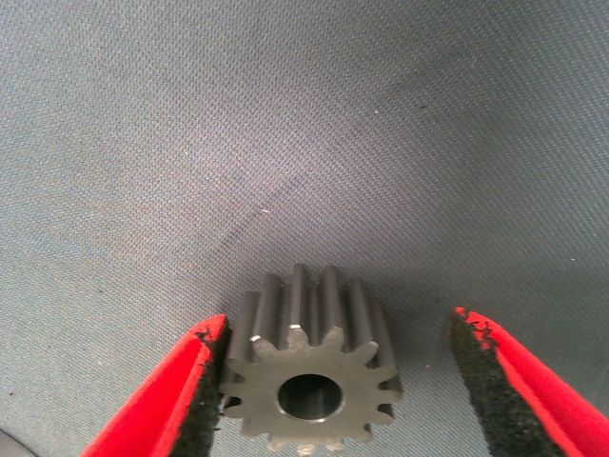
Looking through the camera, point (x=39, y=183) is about 9.1cm away.
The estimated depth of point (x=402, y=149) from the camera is 8.7cm.
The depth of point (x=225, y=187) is 9.1cm.
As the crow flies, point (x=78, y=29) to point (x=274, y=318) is 7.5cm.
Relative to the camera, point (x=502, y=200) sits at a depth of 9.1cm.
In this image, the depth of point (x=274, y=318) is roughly 8.2cm.
